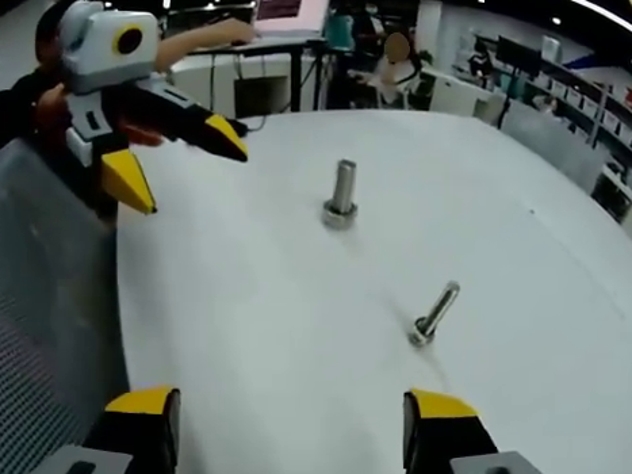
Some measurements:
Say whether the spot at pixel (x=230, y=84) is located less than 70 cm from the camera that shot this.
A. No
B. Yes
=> A. No
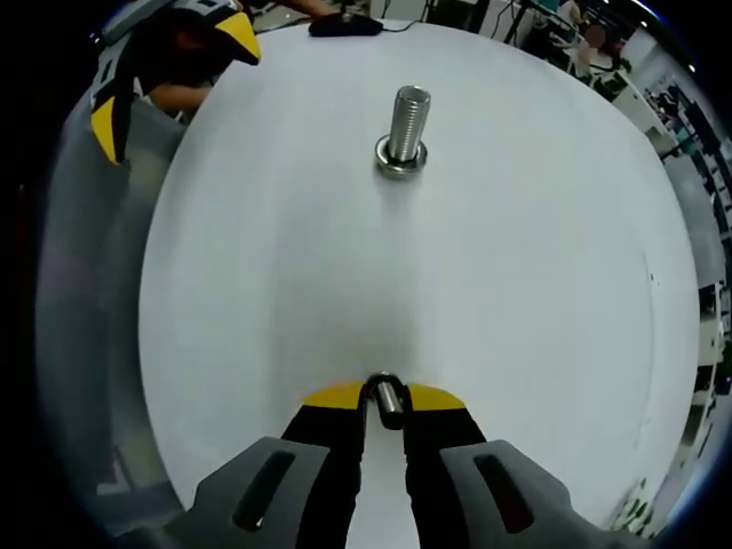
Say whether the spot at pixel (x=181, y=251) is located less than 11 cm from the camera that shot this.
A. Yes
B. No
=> B. No
